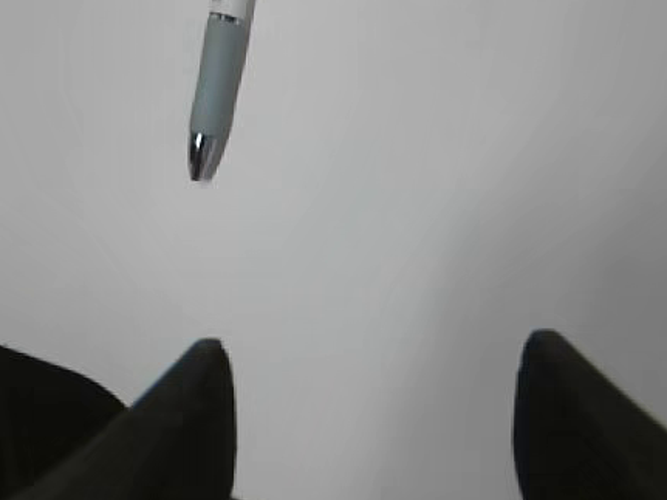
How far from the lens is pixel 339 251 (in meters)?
0.259

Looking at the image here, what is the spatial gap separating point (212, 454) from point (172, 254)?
0.164 m

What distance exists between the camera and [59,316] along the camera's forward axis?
0.274 m

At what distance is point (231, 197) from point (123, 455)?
0.180 meters

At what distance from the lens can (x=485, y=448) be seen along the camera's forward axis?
0.261 m

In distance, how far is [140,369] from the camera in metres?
0.272

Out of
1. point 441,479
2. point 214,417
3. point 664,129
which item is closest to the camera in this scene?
point 214,417

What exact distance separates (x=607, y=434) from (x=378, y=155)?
0.177 metres

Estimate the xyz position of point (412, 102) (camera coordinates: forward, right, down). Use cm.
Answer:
(25.1, 2.6, -4.9)

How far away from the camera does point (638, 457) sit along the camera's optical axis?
0.082 m

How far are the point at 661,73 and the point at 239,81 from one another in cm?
13.9

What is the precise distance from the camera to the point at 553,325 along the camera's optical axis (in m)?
0.253

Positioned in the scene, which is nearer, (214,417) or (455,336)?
(214,417)

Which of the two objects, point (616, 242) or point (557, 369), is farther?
point (616, 242)

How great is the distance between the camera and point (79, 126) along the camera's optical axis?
26.5 centimetres

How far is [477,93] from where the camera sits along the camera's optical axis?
9.76 inches

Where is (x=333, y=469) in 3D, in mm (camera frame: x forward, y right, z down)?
(269, 0, 77)

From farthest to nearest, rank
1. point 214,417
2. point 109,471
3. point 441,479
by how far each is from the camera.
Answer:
point 441,479, point 214,417, point 109,471

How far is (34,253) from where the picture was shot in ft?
0.892

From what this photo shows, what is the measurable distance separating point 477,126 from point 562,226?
4.4 cm

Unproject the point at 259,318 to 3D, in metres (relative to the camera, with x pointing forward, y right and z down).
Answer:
(0.265, -0.026, 0.024)

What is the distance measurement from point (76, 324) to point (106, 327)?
0.41 inches
